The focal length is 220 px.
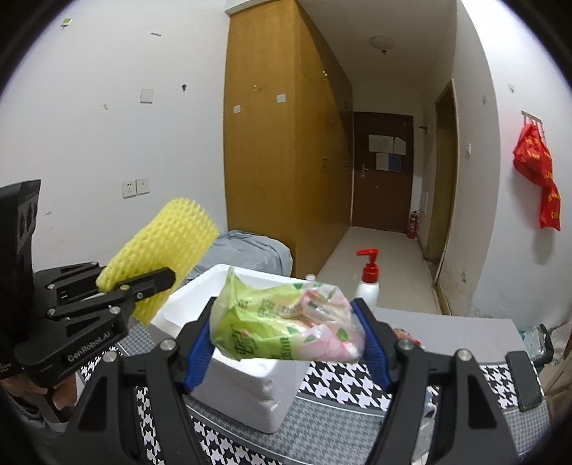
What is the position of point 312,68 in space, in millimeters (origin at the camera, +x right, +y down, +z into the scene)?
(216, -1441, 1369)

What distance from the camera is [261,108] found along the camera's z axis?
1298 mm

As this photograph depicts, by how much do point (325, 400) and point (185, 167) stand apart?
1.40 meters

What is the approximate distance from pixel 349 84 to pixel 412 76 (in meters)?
1.06

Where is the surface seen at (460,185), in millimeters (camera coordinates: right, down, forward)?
(1472, -494, 1375)

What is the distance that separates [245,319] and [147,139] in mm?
1286

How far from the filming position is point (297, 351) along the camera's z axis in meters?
0.08

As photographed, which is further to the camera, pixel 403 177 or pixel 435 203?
pixel 403 177

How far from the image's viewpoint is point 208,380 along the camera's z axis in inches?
7.94

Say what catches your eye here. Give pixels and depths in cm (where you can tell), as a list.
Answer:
- dark phone [525,379]
- foam box [257,386]: 16.6 cm

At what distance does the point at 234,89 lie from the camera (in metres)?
1.32

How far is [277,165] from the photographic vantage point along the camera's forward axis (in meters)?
1.40

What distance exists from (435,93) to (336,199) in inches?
78.07

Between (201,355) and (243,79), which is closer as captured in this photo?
(201,355)

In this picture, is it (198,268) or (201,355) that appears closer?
(201,355)

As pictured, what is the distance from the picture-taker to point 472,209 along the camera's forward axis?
1.14 m

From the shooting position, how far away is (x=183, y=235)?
0.17 m

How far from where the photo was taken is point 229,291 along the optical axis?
98mm
